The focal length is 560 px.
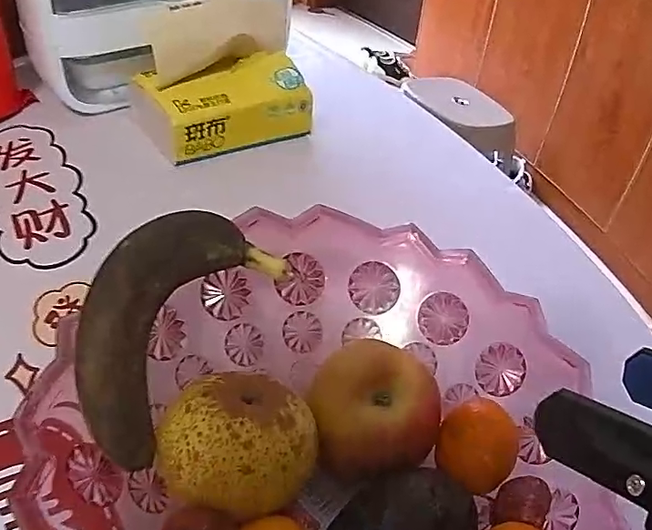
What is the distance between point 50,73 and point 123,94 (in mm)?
73

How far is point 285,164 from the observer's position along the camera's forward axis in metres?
0.475

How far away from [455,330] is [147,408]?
17.6 centimetres

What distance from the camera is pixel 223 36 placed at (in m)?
0.449

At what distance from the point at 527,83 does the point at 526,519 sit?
74.51 inches

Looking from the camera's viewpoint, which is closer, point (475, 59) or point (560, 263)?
point (560, 263)

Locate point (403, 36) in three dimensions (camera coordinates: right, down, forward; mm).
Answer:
(482, -1237, 2861)

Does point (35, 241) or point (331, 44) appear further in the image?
point (331, 44)

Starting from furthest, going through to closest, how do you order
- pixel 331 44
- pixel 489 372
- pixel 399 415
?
pixel 331 44 → pixel 489 372 → pixel 399 415

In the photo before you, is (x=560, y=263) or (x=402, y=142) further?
(x=402, y=142)

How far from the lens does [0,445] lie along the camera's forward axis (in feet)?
0.823

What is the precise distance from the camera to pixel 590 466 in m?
0.126

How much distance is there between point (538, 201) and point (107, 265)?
1.937m

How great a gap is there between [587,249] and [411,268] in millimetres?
1730

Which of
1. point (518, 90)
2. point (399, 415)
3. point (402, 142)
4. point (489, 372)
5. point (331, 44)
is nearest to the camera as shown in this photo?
point (399, 415)

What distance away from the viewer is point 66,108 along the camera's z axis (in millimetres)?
513

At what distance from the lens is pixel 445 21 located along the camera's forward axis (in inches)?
79.54

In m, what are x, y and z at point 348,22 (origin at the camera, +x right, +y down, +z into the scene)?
(0.203, -1.373, 2.979)

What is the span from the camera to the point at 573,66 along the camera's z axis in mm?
1644

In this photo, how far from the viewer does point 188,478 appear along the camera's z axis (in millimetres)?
209

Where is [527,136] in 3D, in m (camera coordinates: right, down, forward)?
(0.743, -0.485, 1.908)

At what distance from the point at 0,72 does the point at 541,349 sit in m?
0.511

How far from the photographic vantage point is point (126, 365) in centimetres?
21.9
